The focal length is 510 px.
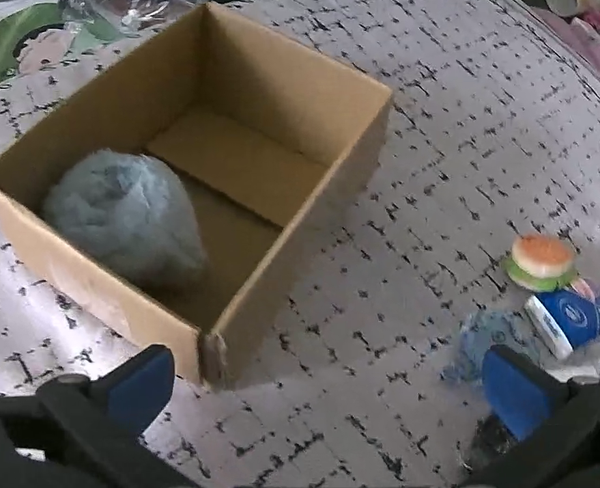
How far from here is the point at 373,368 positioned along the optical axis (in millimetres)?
303

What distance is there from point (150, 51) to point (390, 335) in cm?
23.8

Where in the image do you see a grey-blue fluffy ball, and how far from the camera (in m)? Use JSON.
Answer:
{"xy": [125, 218], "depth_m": 0.255}

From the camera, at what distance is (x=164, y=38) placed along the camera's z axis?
304mm

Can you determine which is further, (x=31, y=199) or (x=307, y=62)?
(x=307, y=62)

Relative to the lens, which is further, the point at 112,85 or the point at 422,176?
the point at 422,176

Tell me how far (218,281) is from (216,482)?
12.3 centimetres

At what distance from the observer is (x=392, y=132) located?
417mm

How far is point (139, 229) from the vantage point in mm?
253

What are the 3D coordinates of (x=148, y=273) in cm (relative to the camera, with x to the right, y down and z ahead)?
(-7.9, 1.6, 25.8)

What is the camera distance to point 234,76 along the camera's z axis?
35.6 centimetres

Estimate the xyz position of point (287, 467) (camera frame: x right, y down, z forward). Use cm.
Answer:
(-0.8, 12.4, 26.4)

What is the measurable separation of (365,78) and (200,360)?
195 mm

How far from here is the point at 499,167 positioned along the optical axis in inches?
16.58

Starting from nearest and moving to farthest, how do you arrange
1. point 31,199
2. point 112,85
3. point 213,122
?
point 31,199 < point 112,85 < point 213,122

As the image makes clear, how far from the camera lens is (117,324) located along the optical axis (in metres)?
0.254

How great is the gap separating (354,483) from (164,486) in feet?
0.746

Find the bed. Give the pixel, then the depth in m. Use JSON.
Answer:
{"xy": [474, 102], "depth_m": 0.454}

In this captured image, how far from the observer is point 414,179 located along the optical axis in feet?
1.298
